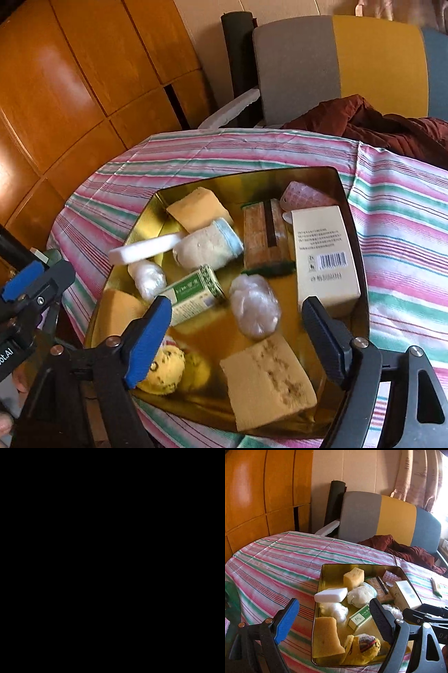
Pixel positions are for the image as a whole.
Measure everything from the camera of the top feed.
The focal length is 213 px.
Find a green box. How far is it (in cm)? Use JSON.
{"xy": [196, 295], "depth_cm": 19.8}
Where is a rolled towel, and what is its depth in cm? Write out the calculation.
Position in the image: (208, 245)
Endpoints: (180, 265), (236, 234)
Size in the image = √((236 − 180)² + (265 − 234)²) = 64 px
Actual size ≈ 7.1 cm
Depth = focal length × actual size ÷ size in the image = 213 × 7.1 ÷ 64 = 23.6 cm
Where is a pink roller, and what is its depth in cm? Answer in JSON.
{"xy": [303, 197], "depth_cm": 23.7}
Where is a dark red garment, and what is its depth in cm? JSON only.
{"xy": [392, 131], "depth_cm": 34.9}
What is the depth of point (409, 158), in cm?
27.8
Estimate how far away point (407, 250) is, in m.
0.189
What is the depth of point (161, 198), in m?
0.322
